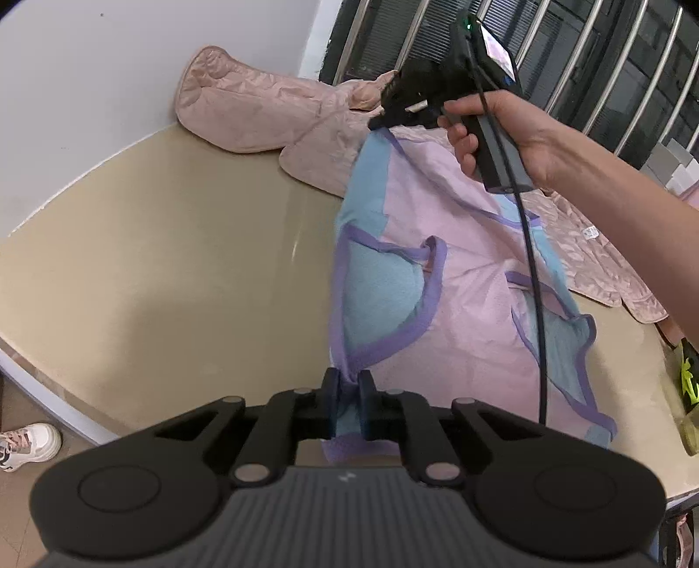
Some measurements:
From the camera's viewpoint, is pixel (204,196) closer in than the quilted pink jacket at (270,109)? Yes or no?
yes
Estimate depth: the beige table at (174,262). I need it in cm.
Roughly 20.2 centimetres from the viewpoint.
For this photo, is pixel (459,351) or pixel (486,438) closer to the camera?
Should be pixel (486,438).
